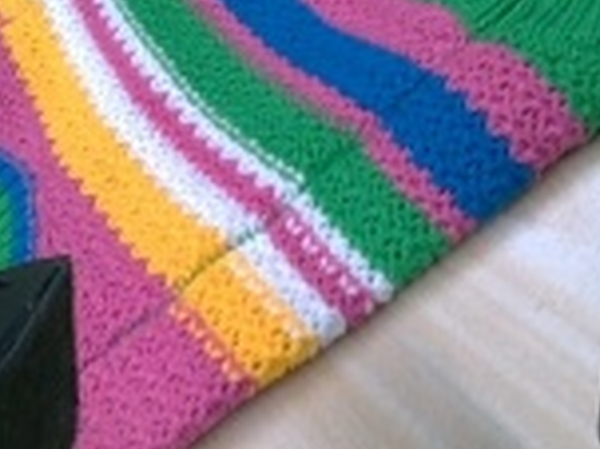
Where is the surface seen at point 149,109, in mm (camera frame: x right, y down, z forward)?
(-35, -27, 200)

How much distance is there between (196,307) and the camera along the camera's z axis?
166 millimetres

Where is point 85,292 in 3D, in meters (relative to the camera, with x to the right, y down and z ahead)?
(-0.045, 0.014, 0.177)

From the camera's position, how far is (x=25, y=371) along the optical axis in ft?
0.261

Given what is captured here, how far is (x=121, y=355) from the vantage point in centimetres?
16.8

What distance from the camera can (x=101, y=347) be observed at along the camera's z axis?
170 millimetres

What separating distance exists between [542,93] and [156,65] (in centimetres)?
9.1

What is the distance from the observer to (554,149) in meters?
0.163

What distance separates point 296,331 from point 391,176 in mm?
35

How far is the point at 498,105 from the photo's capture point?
164 millimetres

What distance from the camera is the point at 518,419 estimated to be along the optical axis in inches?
5.79

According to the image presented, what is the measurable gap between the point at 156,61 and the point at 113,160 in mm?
28

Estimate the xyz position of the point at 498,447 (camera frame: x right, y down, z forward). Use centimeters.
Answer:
(3.3, 3.7, 14.6)

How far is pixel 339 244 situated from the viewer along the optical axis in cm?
16.5

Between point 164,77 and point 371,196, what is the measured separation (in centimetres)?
6.5

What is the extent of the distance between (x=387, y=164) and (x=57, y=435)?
0.309ft

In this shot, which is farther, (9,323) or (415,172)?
(415,172)

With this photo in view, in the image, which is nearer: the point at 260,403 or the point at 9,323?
the point at 9,323

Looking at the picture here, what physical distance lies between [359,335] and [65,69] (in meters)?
0.109

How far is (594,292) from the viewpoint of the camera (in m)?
0.154
